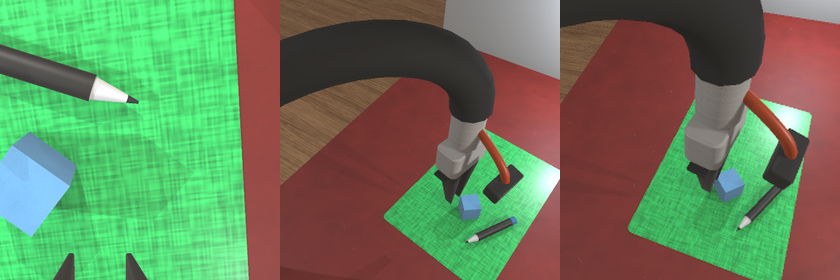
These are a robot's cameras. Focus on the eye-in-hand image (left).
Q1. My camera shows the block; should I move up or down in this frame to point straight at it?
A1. Up

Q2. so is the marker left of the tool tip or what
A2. Yep

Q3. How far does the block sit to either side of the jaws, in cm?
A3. Left by 3.9 cm

